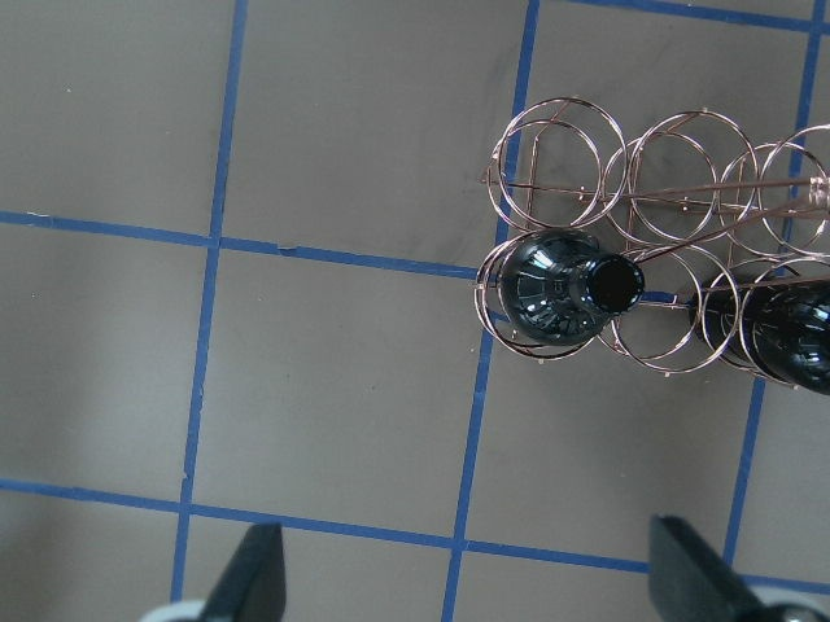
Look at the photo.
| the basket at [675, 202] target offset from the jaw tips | 0.203 m to the right, 0.117 m up and 0.355 m forward |
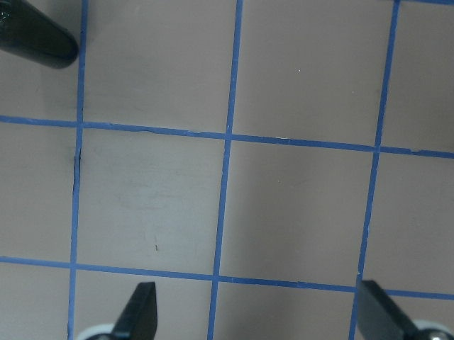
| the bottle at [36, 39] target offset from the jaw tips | 0.255 m to the left, 0.197 m up and 0.274 m forward |
